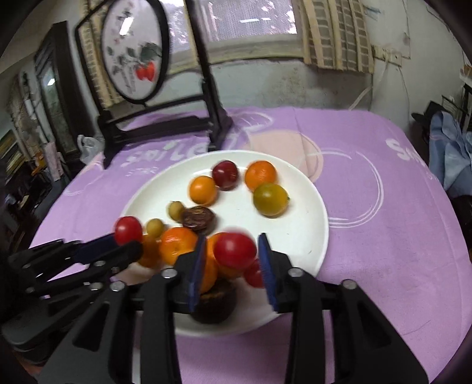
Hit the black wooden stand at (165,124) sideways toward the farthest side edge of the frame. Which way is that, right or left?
Right.

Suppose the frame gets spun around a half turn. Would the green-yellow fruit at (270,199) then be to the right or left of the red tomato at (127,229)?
Left.

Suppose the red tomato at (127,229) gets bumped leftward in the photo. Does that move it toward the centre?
No.

